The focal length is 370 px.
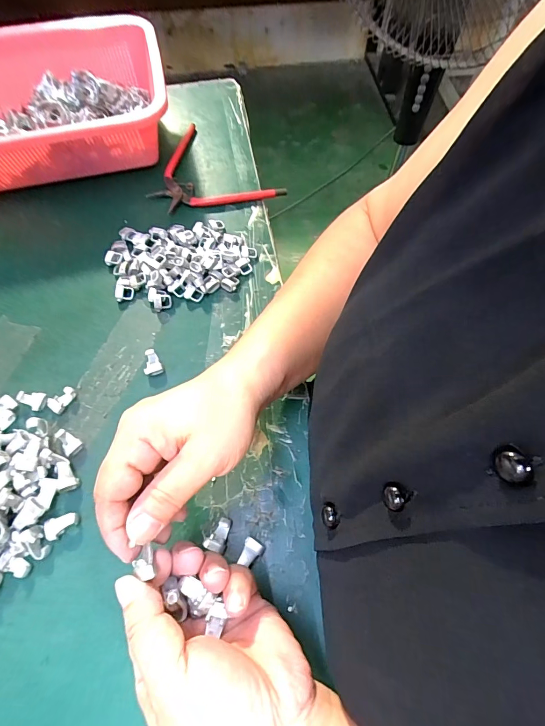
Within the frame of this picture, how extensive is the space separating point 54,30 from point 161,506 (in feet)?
1.788

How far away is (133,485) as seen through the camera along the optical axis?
0.195 metres

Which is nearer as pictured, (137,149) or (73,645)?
(73,645)

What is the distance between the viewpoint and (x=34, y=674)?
0.242m

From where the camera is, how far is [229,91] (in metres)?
0.498

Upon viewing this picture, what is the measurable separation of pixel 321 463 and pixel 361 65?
205.7cm

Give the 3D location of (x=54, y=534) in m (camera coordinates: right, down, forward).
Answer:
(-0.157, 0.124, 0.270)

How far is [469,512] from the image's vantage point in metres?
0.125

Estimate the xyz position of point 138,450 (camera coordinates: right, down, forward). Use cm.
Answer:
(-7.0, 4.5, 19.4)

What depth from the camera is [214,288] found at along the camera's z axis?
0.363 m

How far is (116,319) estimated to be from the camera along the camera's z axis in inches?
13.97

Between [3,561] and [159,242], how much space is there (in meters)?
0.294

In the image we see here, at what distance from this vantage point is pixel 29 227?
409 millimetres

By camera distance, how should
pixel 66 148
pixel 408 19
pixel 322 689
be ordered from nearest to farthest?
pixel 322 689, pixel 66 148, pixel 408 19

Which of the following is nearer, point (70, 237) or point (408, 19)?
point (70, 237)

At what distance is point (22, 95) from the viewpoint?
0.465 metres

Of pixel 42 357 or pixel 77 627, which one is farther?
pixel 42 357

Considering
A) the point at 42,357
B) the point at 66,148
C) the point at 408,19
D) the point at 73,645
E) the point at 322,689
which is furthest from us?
the point at 408,19

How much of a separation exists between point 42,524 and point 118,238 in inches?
10.85

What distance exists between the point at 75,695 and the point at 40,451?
16.0cm

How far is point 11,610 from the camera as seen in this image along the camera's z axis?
256 mm

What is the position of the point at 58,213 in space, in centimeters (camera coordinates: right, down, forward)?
(-23.7, -16.6, 41.4)

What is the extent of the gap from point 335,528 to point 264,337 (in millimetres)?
125
